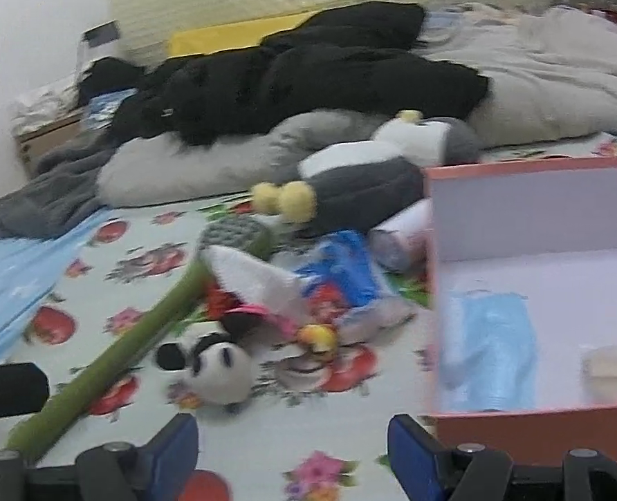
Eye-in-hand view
(1) What's the distance to the small panda plush at pixel 216,363 from the camera position?
Solution: 0.440 meters
(2) In this picture, how far from the camera is point 378,119?
Solution: 0.821 meters
(3) From this vantage point, how far off is the blue packet at pixel 347,273?
Solution: 0.525 meters
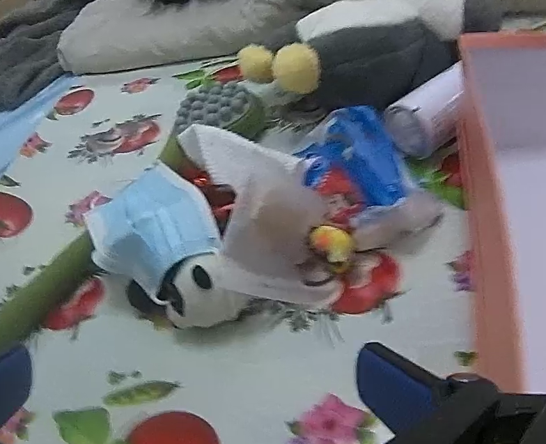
(4) What's the distance to the panda plush at pixel 197,292 from the camera position?
Solution: 0.358 meters
(5) In this picture, how far from the camera is point 30,291?
Solution: 0.422 meters
(6) From this vantage point, how far off is point 39,429?
Solution: 0.341 meters
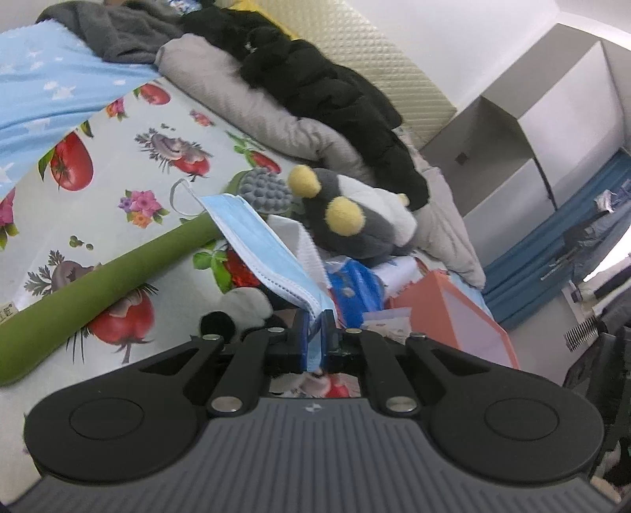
(7) What's the distance to point 375,365 from the camera position?
Solution: 0.077 meters
(8) In this picture, how far from the camera is the grey pillow at pixel 256,107?
Solution: 0.566 meters
(9) From this vantage point, how far off is point 211,89?
Solution: 0.512 meters
